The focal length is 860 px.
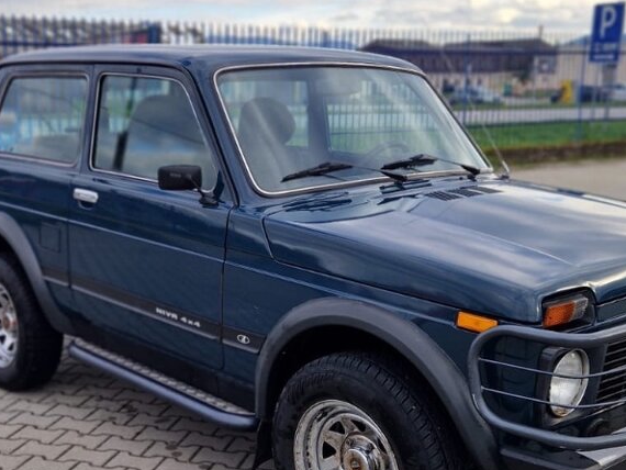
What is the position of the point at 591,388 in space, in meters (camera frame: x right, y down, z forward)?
(0.92, 0.51, 2.93)

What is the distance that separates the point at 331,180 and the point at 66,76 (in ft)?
5.81

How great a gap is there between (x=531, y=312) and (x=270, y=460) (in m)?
1.97

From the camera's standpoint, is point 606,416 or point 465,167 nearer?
point 606,416

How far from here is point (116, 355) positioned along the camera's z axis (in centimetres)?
443

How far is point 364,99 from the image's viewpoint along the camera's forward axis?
440 cm

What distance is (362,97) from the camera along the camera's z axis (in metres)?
4.41

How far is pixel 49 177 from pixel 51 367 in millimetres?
1166

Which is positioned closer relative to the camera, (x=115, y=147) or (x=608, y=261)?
(x=608, y=261)

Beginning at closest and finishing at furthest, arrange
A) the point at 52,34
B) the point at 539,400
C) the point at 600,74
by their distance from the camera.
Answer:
the point at 539,400 < the point at 52,34 < the point at 600,74

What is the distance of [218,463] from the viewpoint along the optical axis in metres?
4.17

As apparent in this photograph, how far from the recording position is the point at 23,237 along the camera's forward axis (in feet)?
15.5

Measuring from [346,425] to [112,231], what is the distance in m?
1.60

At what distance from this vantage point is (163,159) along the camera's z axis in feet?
13.2

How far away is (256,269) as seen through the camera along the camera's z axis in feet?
11.4

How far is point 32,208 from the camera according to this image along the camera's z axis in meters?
4.69

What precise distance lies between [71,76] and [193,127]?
1.12 m

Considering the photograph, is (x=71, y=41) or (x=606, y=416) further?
(x=71, y=41)

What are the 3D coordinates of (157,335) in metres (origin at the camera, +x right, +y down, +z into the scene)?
(-0.74, 0.48, 4.04)

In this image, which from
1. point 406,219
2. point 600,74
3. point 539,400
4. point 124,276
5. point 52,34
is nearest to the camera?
point 539,400

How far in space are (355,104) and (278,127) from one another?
1.79 ft

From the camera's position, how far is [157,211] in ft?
12.9

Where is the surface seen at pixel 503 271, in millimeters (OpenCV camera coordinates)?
(628, 124, 2913)
